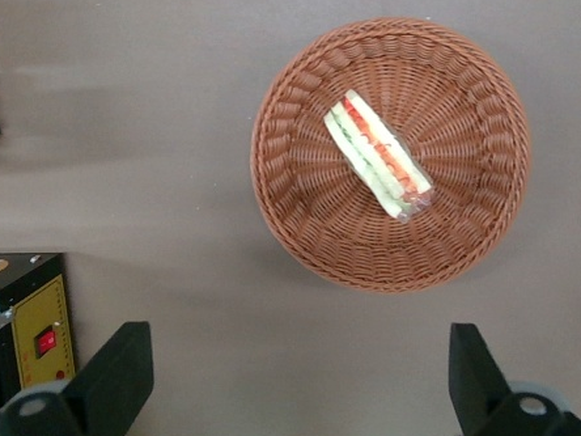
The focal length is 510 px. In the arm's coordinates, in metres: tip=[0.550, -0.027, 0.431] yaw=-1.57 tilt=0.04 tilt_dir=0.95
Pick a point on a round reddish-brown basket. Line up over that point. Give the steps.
Round reddish-brown basket: at (450, 102)
Where the gripper would land: (340, 161)
Error right in the picture ≈ 0.123 m
Error up in the picture ≈ 0.063 m
Picture right, in the arm's axes = (cos(yaw), sin(yaw)) = (cos(-1.57), sin(-1.57)) = (0.001, -1.000)
Picture up, in the arm's axes = (-sin(yaw), cos(yaw)) = (1.000, 0.001)
Move = error right * picture right + error up * picture up = 0.123 * (0.001, -1.000) + 0.063 * (1.000, 0.001) = (0.063, -0.123) m
Target = tip + move = (0.550, -0.027) + (0.063, -0.123) = (0.613, -0.150) m
Distance to move = sqrt(0.063^2 + (-0.123)^2) = 0.138 m
Lined up before the move (within 0.02 m)? 0.138 >= 0.02, so no
